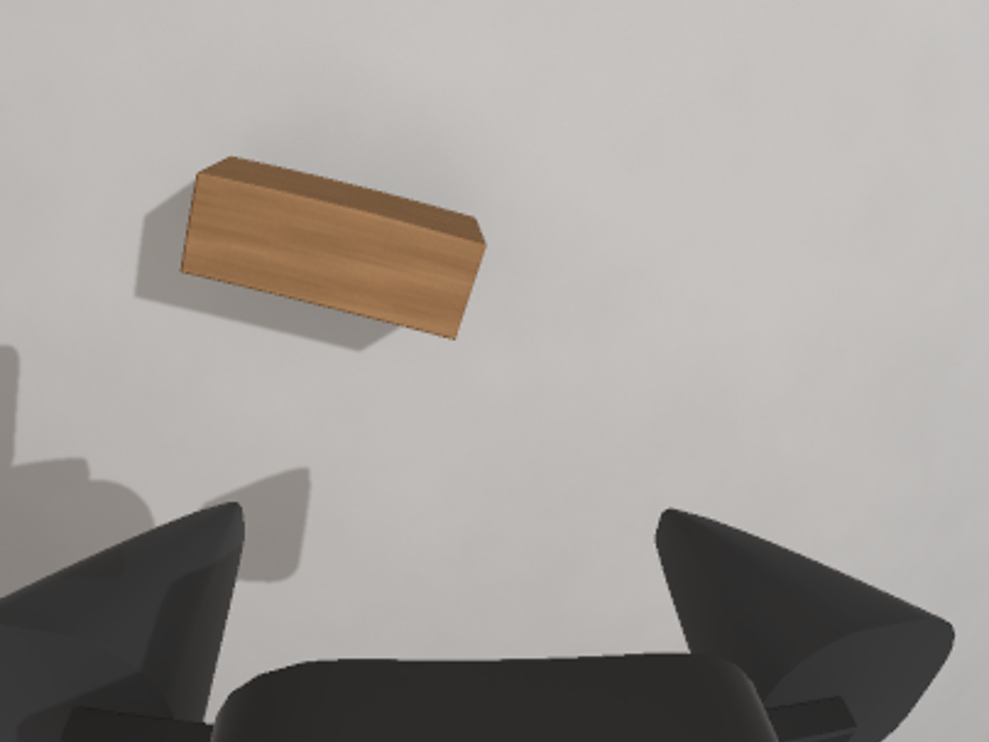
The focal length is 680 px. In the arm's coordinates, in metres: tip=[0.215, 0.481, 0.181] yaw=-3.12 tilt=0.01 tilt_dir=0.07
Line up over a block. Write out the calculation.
Block: at (331, 246)
Going straight down, the gripper lands at: (439, 322)
Offset right in the image ~ -0.026 m
Offset up in the image ~ 0.029 m
Image right, in the arm's axes = (cos(yaw), sin(yaw)) = (cos(-3.12), sin(-3.12)) = (-1.000, -0.022)
Image up, in the arm's axes = (-sin(yaw), cos(yaw)) = (0.022, -1.000)
Move = offset right * image right + offset up * image up = -0.026 * (-1.000, -0.022) + 0.029 * (0.022, -1.000) = (0.027, -0.028) m
New position = tip + move = (0.215, 0.481) + (0.027, -0.028) = (0.242, 0.453) m
Distance to move = sqrt(0.027**2 + (-0.028)**2) = 0.039 m
Lined up before the move (within 0.02 m)? 0.039 >= 0.02, so no
